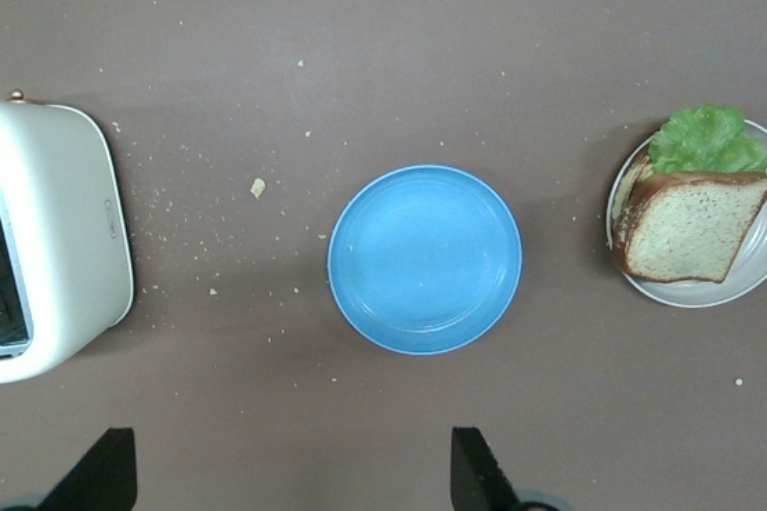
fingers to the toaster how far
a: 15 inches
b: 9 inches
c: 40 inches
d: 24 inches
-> a
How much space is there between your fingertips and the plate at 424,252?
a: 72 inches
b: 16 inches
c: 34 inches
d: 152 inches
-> b
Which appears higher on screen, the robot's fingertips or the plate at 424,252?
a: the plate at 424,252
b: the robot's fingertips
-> a
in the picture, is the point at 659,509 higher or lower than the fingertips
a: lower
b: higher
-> a
